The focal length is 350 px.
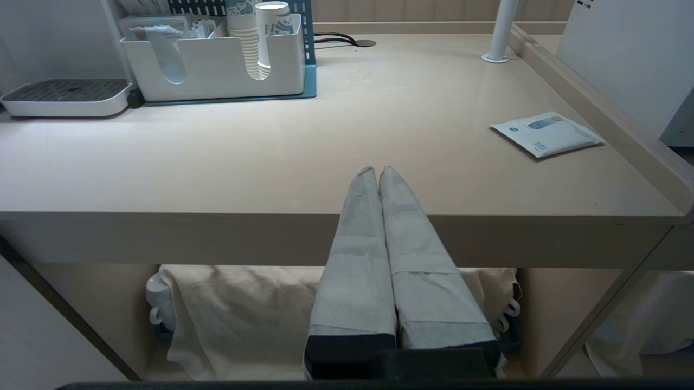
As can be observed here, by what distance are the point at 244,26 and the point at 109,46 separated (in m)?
0.228

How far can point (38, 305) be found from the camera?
1.716 feet

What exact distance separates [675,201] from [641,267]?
0.361 ft

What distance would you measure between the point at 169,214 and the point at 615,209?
50.0 centimetres

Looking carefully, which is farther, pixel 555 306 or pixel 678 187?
pixel 555 306

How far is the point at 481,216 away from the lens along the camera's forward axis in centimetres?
38.9

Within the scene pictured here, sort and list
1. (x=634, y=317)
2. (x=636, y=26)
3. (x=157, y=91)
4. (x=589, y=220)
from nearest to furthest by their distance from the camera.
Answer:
1. (x=589, y=220)
2. (x=636, y=26)
3. (x=157, y=91)
4. (x=634, y=317)

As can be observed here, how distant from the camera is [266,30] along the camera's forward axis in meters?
0.558

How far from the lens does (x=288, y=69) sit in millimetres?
589

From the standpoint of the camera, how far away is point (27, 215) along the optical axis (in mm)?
408

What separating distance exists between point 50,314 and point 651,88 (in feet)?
3.020

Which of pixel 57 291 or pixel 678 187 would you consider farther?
pixel 57 291

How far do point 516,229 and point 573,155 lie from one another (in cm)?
16.2

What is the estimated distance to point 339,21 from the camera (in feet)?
2.962

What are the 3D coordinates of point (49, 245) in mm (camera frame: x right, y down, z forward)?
(-377, 55, 445)

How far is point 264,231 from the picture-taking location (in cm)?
41.2

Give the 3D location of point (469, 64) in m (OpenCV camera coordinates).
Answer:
(0.253, -0.286, 0.732)

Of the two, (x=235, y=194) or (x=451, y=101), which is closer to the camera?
(x=235, y=194)

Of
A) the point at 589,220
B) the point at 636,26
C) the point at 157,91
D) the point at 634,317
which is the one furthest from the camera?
the point at 634,317

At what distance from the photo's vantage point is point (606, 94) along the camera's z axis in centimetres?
55.4

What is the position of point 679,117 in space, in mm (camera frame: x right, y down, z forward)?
(407, -104, 433)

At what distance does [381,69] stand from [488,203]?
0.427 m

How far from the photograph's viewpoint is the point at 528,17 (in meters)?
0.888
